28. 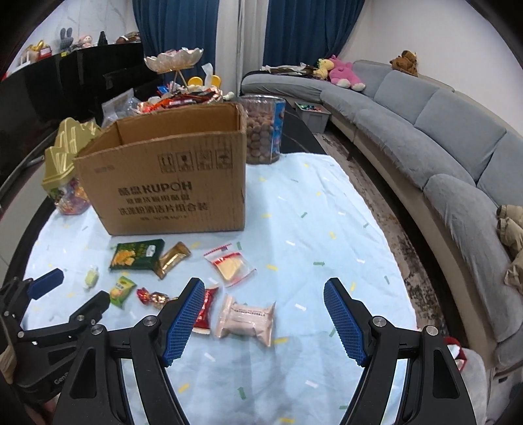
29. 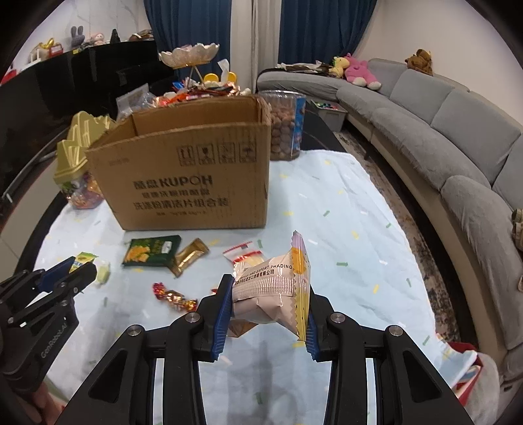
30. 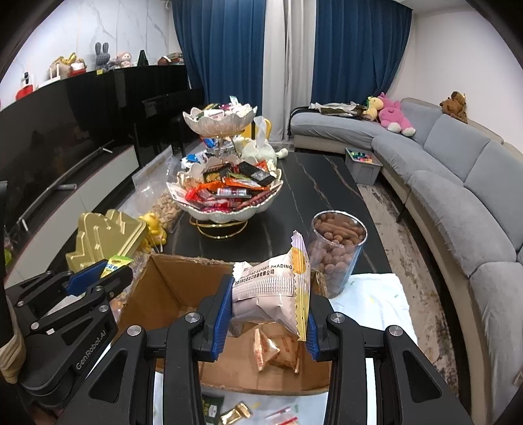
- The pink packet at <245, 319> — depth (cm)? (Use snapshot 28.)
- Approximately 18.4 cm.
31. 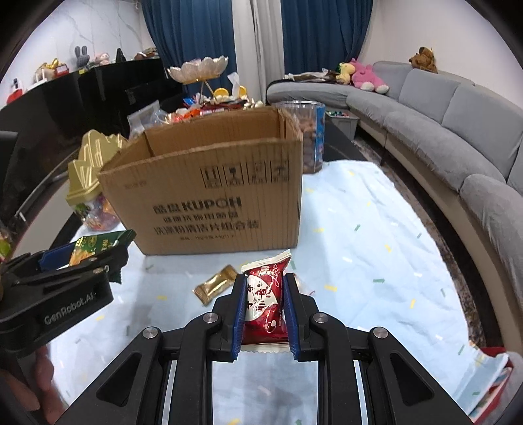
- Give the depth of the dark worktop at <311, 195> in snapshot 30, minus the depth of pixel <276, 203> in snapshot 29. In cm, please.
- 31.9 cm.
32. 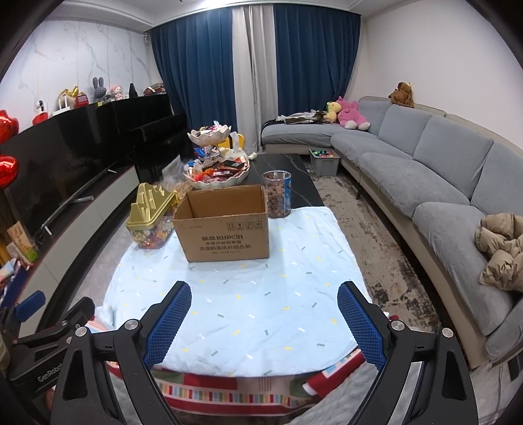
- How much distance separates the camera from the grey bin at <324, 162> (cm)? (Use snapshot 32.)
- Approximately 182.7 cm.
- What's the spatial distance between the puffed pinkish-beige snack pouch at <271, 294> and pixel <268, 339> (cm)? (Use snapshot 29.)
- Approximately 13.2 cm.
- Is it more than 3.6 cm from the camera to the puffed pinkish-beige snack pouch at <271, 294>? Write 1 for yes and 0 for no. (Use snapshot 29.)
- 1
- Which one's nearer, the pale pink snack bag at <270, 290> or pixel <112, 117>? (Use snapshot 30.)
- The pale pink snack bag at <270, 290>.
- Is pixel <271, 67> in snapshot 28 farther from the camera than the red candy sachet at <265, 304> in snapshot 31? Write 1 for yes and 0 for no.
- 1
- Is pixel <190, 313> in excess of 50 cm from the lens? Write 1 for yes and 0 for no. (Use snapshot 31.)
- 0
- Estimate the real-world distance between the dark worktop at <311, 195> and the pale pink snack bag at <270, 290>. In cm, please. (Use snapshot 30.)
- Approximately 58.1 cm.
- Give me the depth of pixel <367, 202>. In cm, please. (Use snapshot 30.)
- Approximately 133.1 cm.
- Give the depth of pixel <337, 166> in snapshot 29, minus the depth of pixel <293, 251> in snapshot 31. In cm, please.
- 12.5 cm.
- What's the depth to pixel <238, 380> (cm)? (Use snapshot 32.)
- Approximately 37.4 cm.
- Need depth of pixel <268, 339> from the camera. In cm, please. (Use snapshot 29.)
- Approximately 18.4 cm.
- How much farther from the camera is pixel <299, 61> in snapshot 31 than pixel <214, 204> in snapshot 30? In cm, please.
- 142.4 cm.
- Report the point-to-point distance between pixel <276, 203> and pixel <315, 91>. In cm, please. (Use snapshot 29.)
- Approximately 174.8 cm.
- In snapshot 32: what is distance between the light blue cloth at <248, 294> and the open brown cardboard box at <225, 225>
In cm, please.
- Approximately 17.0 cm.
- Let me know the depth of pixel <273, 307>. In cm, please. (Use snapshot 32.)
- Approximately 41.7 cm.
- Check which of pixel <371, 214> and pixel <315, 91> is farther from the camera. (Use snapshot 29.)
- Pixel <315, 91>.
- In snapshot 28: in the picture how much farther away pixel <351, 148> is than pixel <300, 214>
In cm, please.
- Approximately 98.1 cm.
